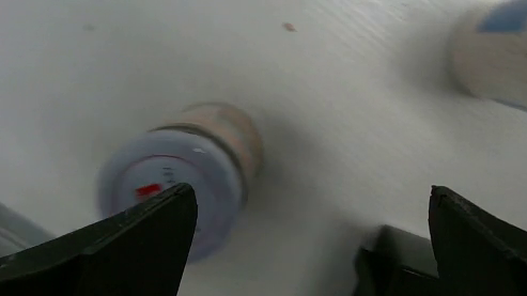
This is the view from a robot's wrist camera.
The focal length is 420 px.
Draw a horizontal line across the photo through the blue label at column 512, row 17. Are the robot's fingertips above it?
no
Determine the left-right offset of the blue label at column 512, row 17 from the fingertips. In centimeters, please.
9.4 centimeters to the right
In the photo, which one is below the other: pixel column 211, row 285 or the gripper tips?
pixel column 211, row 285
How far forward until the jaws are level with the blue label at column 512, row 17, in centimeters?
9.3 centimeters
